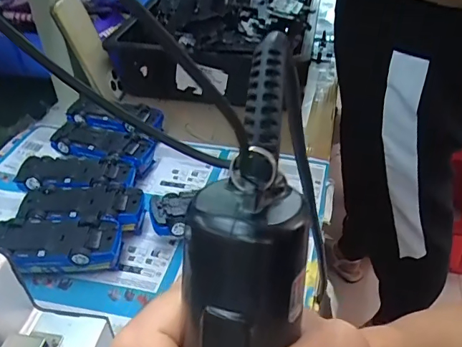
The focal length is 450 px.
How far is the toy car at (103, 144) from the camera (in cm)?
59.9
